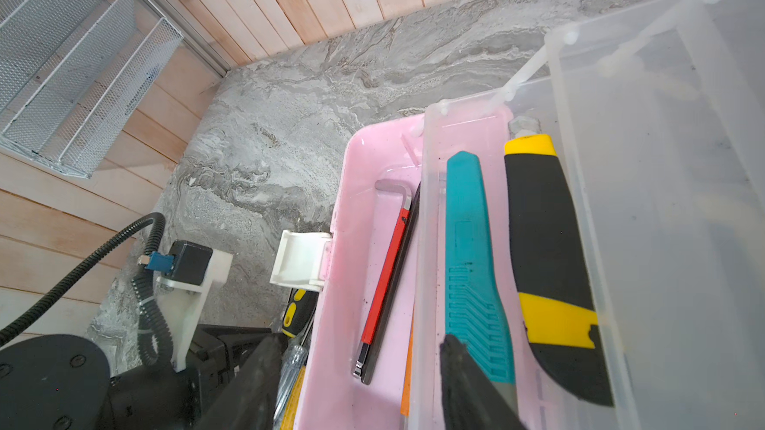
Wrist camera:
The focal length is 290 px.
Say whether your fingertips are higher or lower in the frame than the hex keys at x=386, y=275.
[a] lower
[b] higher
a
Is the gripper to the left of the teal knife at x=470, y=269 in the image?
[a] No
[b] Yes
b
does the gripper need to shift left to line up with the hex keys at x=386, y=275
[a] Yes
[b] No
b
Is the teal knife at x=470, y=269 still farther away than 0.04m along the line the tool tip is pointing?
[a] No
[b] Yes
b
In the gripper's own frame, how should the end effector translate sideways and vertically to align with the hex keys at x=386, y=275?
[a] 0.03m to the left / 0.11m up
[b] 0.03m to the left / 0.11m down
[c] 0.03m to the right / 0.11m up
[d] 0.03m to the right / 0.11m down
d
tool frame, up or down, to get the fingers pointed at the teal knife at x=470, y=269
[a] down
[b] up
a
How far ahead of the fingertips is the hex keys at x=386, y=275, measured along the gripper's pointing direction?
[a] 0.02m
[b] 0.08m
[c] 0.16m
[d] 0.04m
c
